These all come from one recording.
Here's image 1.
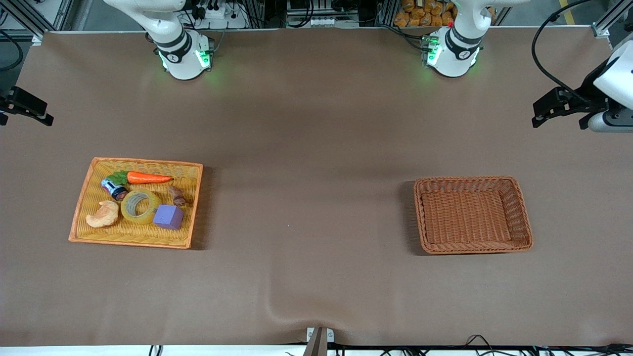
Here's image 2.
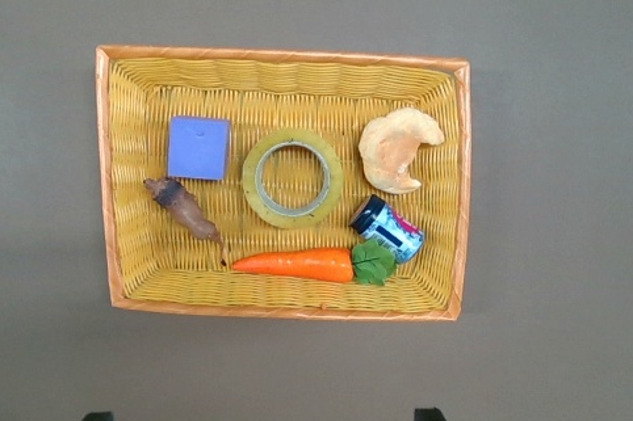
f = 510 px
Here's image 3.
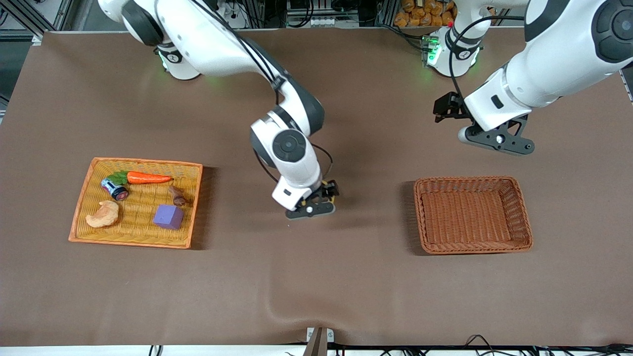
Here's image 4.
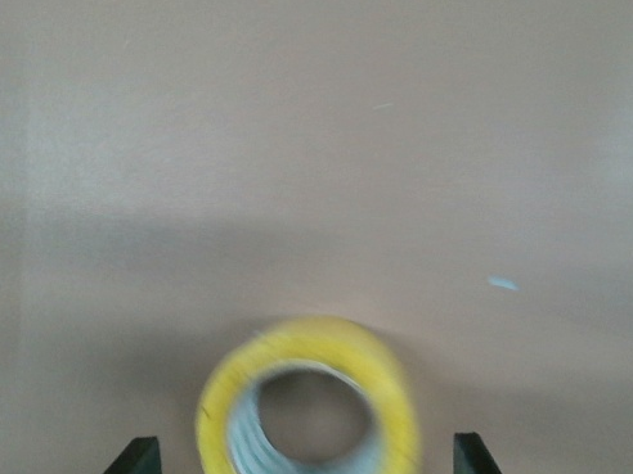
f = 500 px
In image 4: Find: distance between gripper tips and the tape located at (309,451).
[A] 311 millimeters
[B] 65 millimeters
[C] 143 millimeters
[C]
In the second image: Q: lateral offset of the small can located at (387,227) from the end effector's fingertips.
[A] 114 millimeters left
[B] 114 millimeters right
[B]
